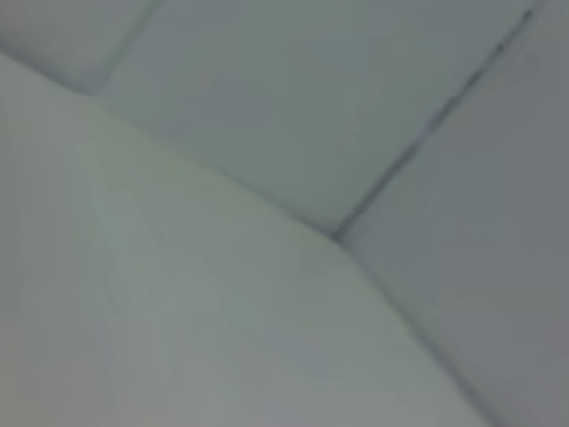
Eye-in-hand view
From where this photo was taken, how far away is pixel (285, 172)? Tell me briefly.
Looking through the camera, pixel (285, 172) is about 45.3 in away.
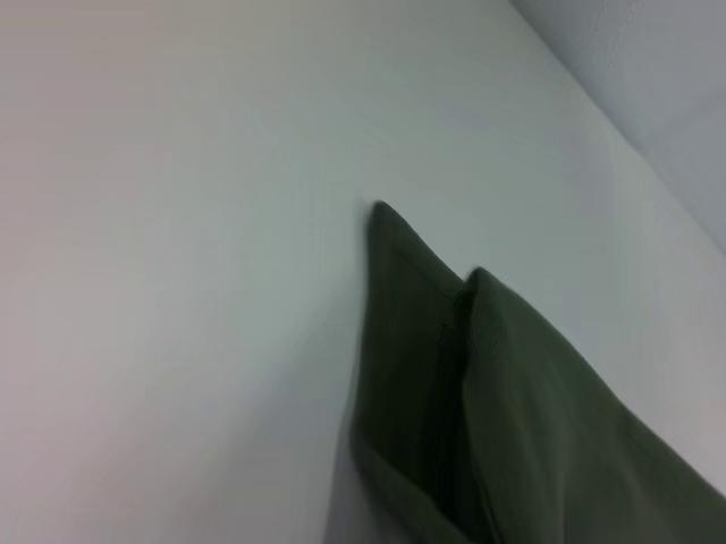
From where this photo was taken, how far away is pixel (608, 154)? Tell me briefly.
Looking through the camera, pixel (608, 154) is about 33.0 in away.
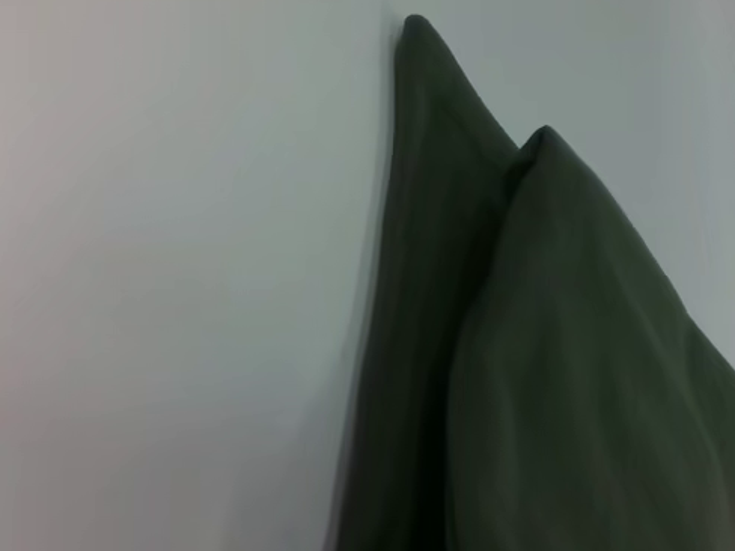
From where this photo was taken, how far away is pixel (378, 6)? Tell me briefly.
Looking through the camera, pixel (378, 6) is about 11.8 in away.
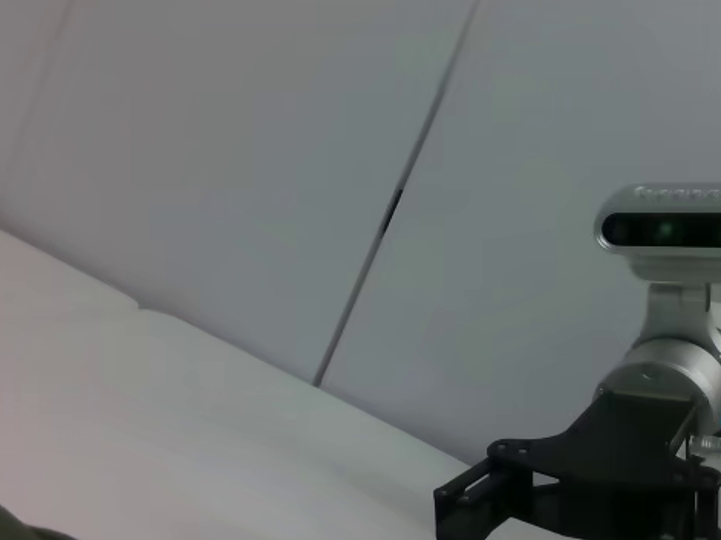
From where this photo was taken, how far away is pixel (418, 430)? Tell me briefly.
Looking through the camera, pixel (418, 430) is about 33.6 in away.
